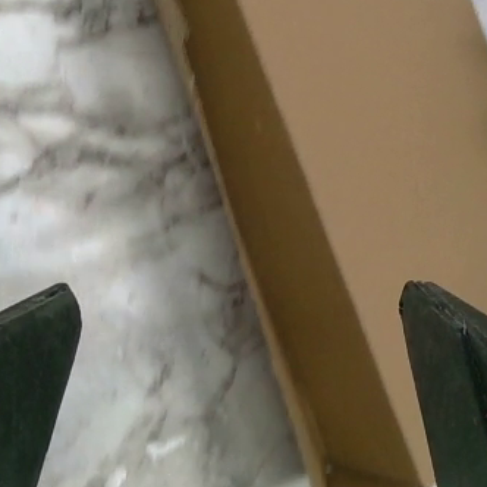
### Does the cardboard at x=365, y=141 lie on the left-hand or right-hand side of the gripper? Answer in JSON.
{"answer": "right"}

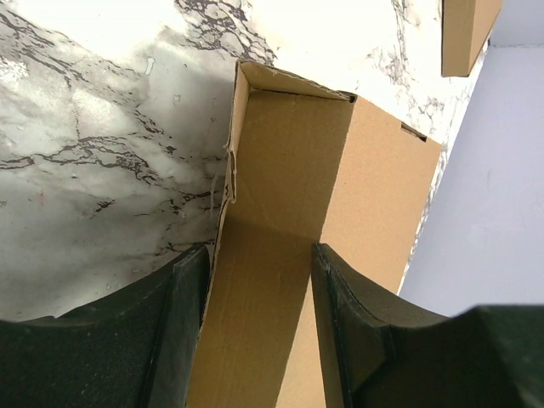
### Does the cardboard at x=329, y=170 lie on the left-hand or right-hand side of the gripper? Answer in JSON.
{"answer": "right"}

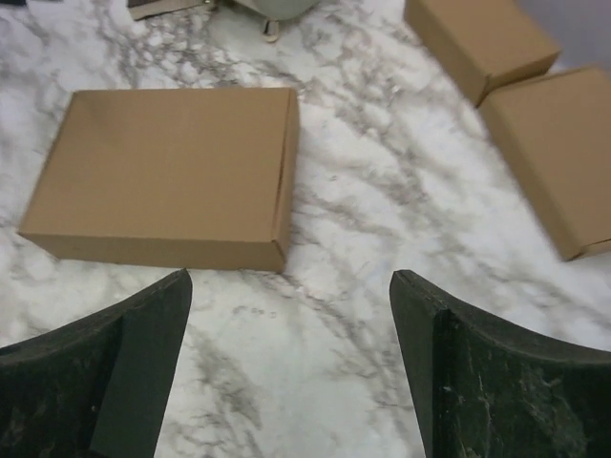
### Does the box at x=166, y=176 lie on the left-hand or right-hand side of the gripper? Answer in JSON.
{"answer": "left"}

